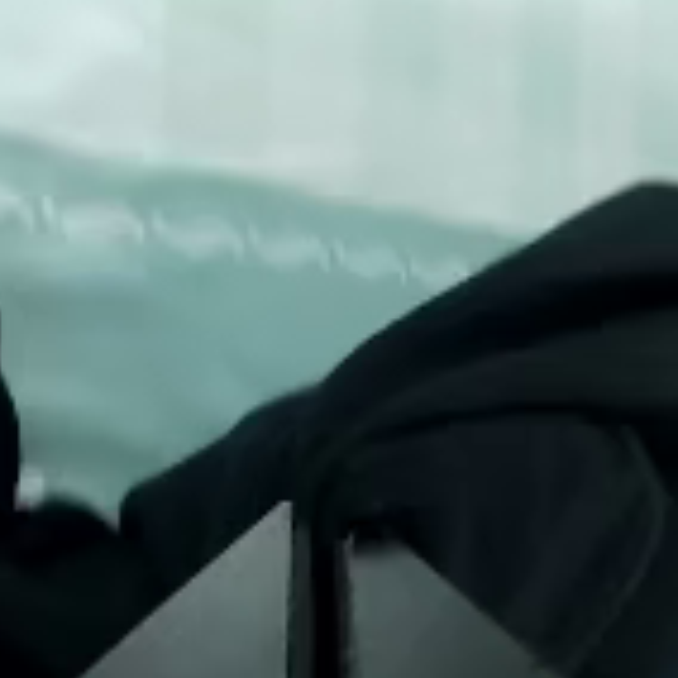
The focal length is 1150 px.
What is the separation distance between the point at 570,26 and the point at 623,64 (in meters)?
0.036

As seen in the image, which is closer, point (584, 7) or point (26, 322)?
point (26, 322)

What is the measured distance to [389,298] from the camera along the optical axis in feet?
1.310

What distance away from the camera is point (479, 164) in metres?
0.434

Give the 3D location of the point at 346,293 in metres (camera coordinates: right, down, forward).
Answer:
(0.002, -0.015, 0.387)

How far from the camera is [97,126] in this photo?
0.329 metres

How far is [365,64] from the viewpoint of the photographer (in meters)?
0.399

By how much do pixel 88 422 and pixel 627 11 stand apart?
0.313 m

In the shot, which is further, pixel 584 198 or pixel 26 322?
pixel 584 198

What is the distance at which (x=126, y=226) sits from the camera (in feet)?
1.092

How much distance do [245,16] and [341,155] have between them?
0.181 ft

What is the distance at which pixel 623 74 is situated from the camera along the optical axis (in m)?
0.496

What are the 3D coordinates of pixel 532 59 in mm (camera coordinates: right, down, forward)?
(77, -111, 457)

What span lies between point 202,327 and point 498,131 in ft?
0.524

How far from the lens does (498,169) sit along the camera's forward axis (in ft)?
1.450

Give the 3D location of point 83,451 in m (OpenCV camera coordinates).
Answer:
(-0.071, 0.031, 0.317)

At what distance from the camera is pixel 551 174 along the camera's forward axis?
463 millimetres

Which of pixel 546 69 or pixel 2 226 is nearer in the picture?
pixel 2 226

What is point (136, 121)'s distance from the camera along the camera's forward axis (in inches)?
13.28

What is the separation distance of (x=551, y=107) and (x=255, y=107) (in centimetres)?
15.0

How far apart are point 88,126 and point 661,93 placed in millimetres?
288
